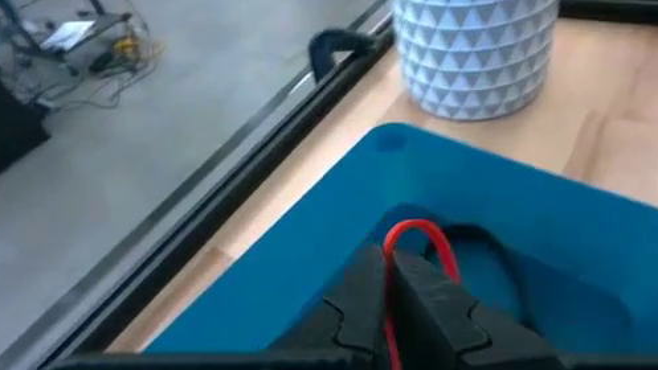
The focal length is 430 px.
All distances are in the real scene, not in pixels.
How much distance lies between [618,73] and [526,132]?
0.371 feet

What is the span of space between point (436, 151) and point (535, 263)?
92 millimetres

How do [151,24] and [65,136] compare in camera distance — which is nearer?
[65,136]

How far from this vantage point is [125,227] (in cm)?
171.1

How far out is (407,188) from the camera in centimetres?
30.8

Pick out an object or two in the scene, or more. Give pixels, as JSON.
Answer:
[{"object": "red band", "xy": [420, 241]}]

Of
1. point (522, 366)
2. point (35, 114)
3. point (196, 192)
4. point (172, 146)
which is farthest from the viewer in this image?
point (35, 114)

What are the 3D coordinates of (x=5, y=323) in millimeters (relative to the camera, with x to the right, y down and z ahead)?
(-1115, 479, 1513)

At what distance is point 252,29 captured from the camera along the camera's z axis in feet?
8.942

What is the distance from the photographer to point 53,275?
1.624m

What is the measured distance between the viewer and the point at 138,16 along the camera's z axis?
127.22 inches

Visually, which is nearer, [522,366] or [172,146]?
[522,366]

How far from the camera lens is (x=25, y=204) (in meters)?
1.981

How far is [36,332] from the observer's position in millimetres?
1453

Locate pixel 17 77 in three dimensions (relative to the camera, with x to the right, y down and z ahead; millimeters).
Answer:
(-1866, -648, 2642)

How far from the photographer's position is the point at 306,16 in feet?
8.818

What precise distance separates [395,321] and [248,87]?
2.247m

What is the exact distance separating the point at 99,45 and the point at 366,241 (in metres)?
3.144
